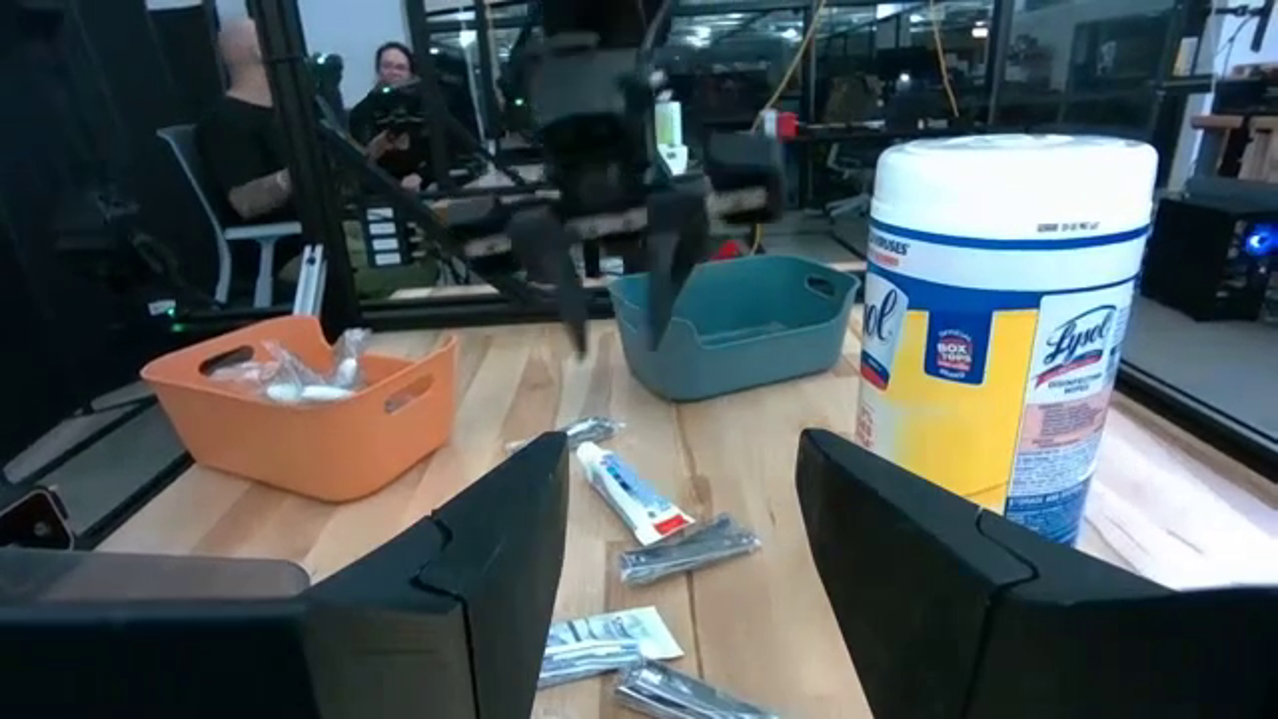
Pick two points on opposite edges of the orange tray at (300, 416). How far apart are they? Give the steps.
Real size ≈ 20.9 cm
Edge pixels: (145, 383), (451, 428)
Apparent size = √((451 − 145)² + (428 − 383)²) = 309 px
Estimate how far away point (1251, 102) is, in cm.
311.3
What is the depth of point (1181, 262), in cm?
294.1
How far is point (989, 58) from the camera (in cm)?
376.7
